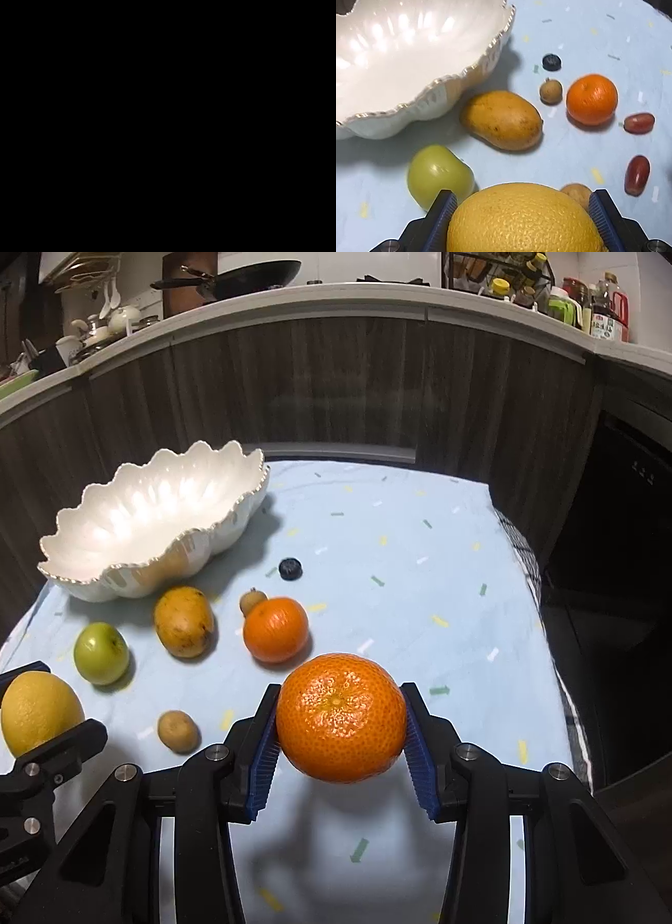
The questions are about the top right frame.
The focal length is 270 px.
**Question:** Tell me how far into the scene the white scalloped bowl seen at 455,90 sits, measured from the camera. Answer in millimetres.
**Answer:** around 207mm

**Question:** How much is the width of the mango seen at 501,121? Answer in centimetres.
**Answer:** around 4.8cm

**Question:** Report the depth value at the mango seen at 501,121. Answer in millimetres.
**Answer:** around 211mm

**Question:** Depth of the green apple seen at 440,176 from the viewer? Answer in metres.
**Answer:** around 0.168m

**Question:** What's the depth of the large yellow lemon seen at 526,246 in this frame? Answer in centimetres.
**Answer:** around 7.3cm

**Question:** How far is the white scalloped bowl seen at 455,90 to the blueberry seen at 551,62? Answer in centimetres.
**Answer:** around 12.7cm

